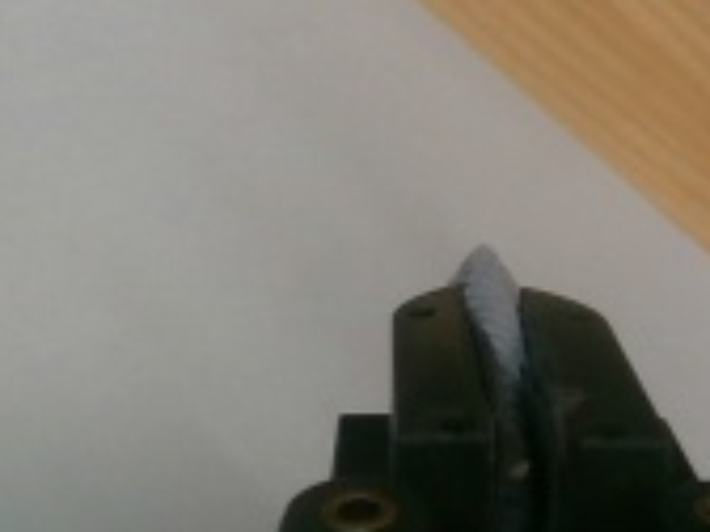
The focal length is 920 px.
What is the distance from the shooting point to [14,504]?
173mm

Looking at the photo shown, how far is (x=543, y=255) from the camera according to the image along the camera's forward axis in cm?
20.9

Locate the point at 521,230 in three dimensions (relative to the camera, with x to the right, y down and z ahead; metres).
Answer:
(0.039, -0.008, 0.212)

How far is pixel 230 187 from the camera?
213mm

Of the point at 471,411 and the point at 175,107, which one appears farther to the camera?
the point at 175,107

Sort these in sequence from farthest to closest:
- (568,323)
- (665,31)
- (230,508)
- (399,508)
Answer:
(665,31) > (230,508) > (568,323) > (399,508)

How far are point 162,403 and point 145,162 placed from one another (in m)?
0.06

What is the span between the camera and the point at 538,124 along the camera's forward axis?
0.23m

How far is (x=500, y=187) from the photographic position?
21.8 centimetres

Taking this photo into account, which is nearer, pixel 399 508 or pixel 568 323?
pixel 399 508

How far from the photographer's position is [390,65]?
9.27 inches

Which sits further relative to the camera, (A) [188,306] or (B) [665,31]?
(B) [665,31]

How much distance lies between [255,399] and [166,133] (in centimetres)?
7.1

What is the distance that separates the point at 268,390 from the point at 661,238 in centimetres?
9.9

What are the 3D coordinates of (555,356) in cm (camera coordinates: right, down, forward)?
(2.0, 0.9, 9.2)

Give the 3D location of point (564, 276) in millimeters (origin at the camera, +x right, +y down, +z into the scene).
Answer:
(48, 3, 207)

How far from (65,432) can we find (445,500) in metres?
0.12

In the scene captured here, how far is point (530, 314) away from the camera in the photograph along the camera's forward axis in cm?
10.6

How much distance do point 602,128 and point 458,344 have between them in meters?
0.17

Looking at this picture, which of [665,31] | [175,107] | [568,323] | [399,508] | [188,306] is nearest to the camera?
[399,508]

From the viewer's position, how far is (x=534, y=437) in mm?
86

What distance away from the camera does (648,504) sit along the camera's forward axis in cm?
7.4

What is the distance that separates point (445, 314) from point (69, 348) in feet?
0.35
